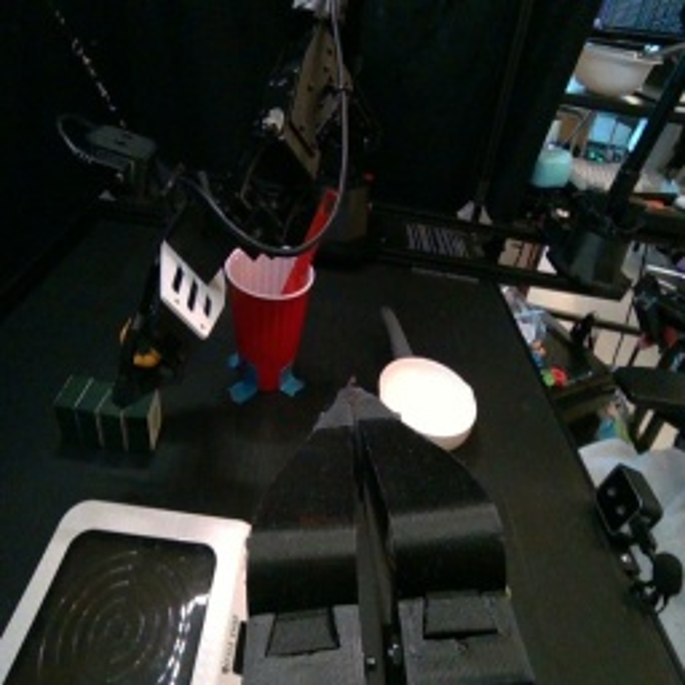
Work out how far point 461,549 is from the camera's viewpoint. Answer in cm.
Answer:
About 7.2 cm
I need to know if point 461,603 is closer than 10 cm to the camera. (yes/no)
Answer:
Yes
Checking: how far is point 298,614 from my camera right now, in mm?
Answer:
About 70 mm
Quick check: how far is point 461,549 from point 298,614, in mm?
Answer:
About 29 mm
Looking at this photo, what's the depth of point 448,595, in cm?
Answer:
About 7.1 cm
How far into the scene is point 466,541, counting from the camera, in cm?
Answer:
About 7.2 cm
